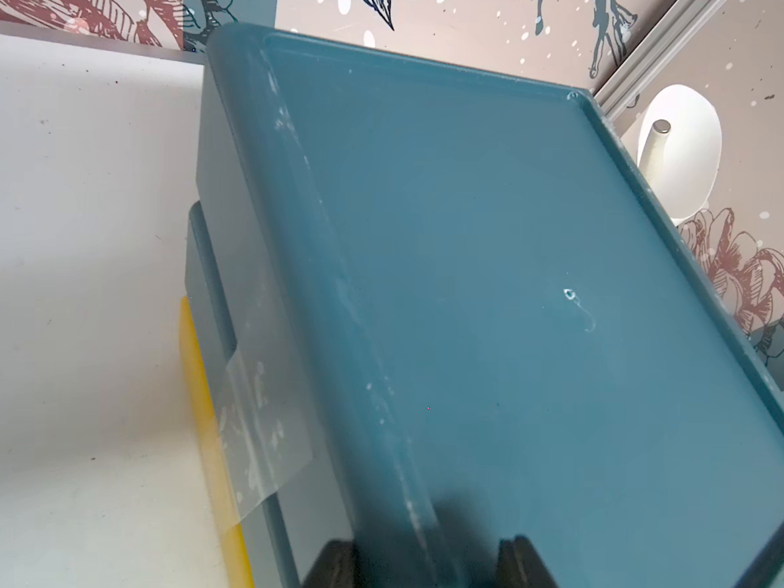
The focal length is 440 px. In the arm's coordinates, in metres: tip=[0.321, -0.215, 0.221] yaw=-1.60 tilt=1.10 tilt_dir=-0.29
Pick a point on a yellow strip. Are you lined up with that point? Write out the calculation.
Yellow strip: pixel (235, 564)
Going straight down, the gripper lands at: (428, 555)
Gap right in the picture ≈ -0.015 m
Gap up in the picture ≈ 0.011 m (as if seen from straight overhead; perspective puts the point's pixel below the landing spot)
Picture right, in the arm's axes = (cos(yaw), sin(yaw)) = (cos(-1.60), sin(-1.60)) = (-0.029, -1.000)
Picture up, in the arm's axes = (-sin(yaw), cos(yaw)) = (1.000, -0.029)
Move = gap right × picture right + gap up × picture up = -0.015 × (-0.029, -1.000) + 0.011 × (1.000, -0.029) = (0.011, 0.015) m
New position = tip + move = (0.321, -0.215) + (0.011, 0.015) = (0.332, -0.200) m
Distance to move = √(0.011² + 0.015²) = 0.019 m
Lined up (within 0.02 m)? 0.019 < 0.02, so yes
